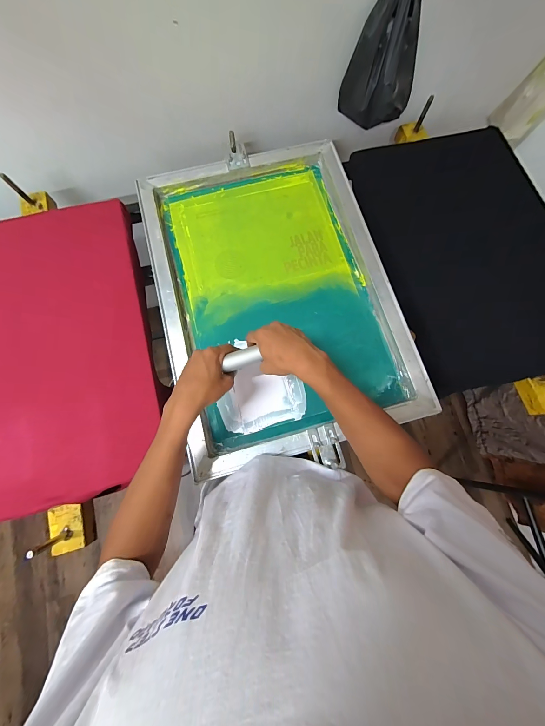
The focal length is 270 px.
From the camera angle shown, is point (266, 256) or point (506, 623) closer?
point (506, 623)

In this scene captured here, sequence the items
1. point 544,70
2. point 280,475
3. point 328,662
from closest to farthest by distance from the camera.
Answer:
1. point 328,662
2. point 280,475
3. point 544,70

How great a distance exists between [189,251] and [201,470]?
45.6 centimetres

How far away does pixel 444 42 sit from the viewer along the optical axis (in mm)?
799

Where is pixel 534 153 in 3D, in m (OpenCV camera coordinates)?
(0.812, -0.651, 0.836)

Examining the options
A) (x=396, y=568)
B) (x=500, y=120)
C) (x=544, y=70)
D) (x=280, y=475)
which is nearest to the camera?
(x=396, y=568)

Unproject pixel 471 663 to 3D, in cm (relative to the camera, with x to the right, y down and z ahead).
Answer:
(11.1, 16.7, 15.0)

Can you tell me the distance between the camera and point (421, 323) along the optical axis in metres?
0.615

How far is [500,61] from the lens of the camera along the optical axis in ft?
2.499

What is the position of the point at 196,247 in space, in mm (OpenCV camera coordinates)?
(-168, -255, 599)

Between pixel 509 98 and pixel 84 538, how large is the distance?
151.5 cm

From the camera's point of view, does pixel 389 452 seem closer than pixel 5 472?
Yes

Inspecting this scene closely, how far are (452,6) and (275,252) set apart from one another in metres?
0.898

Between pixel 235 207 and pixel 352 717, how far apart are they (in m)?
0.740

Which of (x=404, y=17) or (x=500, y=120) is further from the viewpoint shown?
(x=500, y=120)

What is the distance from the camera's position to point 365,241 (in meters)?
0.585

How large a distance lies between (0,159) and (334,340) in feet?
5.528

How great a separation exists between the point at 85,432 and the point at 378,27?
0.971 m

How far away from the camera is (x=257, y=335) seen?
0.412 meters

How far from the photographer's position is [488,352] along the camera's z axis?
1.806 ft

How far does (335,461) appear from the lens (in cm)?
47.1

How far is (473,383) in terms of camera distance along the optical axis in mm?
564

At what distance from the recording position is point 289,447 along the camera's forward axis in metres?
0.484
